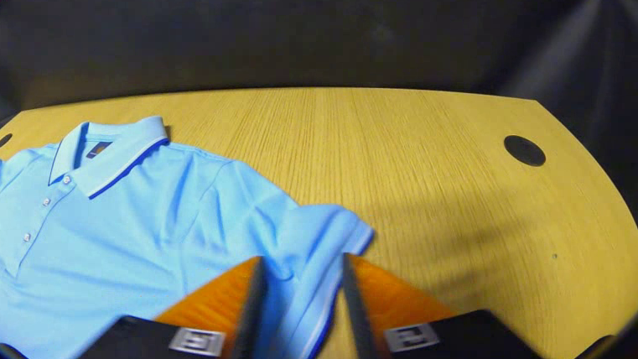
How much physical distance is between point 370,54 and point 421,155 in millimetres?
165

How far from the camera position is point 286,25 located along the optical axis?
25.6 cm

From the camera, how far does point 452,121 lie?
26.4 cm

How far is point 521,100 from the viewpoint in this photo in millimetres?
309

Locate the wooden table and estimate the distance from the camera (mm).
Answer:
[438, 193], 193 mm

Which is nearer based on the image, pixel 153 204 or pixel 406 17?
pixel 153 204

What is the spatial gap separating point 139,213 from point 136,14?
282mm

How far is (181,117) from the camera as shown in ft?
0.911

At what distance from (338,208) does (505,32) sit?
0.357 meters

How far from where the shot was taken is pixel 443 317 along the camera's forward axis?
0.080 m

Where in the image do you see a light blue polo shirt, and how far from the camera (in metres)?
(119,235), 0.154 metres

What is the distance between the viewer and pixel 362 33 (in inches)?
10.49

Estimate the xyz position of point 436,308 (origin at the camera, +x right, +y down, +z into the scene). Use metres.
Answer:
(0.046, 0.059, 0.087)

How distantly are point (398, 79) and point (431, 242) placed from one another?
0.839ft

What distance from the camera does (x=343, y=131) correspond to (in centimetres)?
25.2

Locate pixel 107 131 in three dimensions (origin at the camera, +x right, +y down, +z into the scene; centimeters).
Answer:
(-26.3, -6.0, 25.3)

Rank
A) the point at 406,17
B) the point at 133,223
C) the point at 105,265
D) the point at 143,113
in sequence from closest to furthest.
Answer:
the point at 105,265
the point at 133,223
the point at 406,17
the point at 143,113

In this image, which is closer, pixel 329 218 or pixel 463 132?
pixel 329 218

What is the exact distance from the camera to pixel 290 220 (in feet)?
0.562
